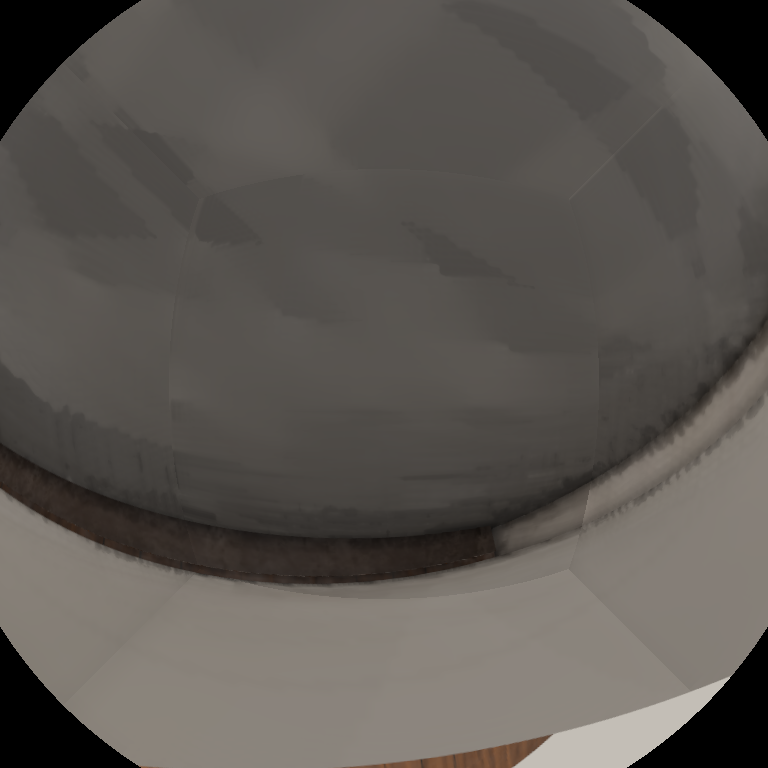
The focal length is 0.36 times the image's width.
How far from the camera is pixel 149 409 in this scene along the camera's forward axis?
0.144 m

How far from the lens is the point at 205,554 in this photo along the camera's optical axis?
0.393 m

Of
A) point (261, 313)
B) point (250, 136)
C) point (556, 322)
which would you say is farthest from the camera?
point (556, 322)

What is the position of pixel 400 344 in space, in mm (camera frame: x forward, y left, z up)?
(131, -8, 19)

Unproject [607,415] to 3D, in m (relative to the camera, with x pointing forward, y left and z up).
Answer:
(0.243, -0.260, -0.037)

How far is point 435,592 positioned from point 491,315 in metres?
0.135

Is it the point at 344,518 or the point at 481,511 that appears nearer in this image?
the point at 344,518

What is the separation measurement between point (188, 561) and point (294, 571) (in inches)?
8.90

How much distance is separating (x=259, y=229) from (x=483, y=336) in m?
0.113

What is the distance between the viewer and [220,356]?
121mm

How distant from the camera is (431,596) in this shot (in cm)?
8.8

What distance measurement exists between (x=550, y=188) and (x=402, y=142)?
0.197 feet

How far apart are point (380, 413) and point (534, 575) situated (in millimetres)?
128

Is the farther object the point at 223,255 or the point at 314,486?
the point at 314,486

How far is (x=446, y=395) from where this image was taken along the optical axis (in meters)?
0.168

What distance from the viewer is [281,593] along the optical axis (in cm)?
15.3

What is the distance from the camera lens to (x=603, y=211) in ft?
0.255

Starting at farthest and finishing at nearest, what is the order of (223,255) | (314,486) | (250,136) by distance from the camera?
(314,486), (223,255), (250,136)

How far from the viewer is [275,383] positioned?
14.1 centimetres

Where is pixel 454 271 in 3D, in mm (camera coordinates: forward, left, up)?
(103, -29, 46)

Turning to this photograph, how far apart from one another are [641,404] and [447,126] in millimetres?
384

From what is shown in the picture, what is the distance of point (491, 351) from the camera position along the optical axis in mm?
142

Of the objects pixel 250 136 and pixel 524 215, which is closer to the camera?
pixel 250 136
